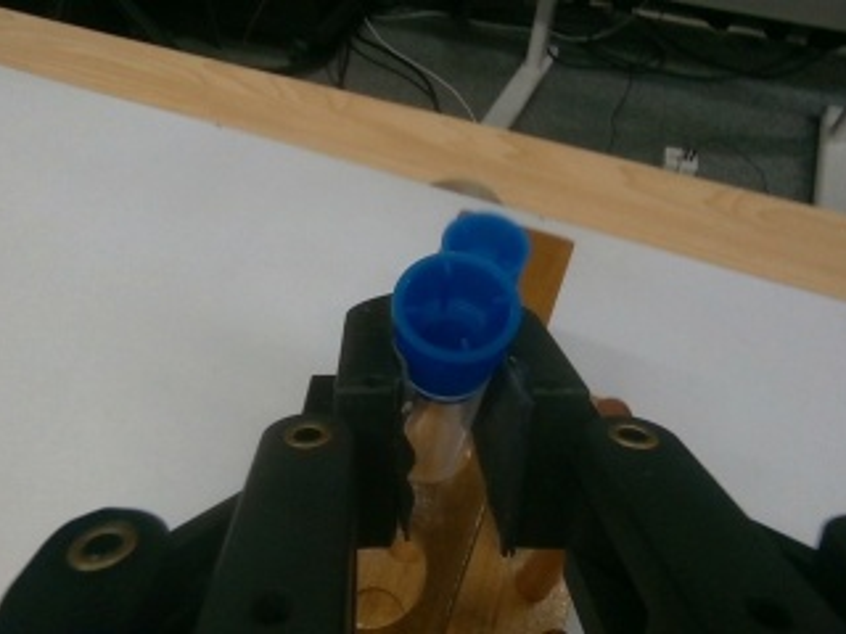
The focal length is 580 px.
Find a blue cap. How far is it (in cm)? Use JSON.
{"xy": [456, 302], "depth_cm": 8.8}
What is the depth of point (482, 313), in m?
0.087
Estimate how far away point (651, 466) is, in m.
0.065
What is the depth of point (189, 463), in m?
0.213
